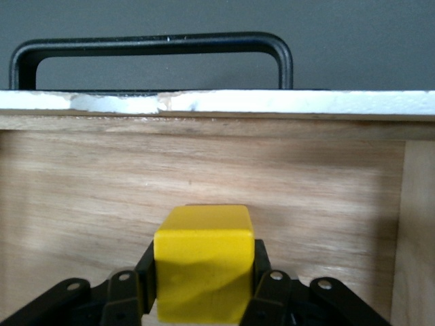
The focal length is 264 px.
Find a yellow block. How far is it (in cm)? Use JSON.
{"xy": [204, 261], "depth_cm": 12.9}
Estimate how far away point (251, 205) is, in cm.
17.6
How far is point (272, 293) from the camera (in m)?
0.103
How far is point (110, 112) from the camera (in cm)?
11.4
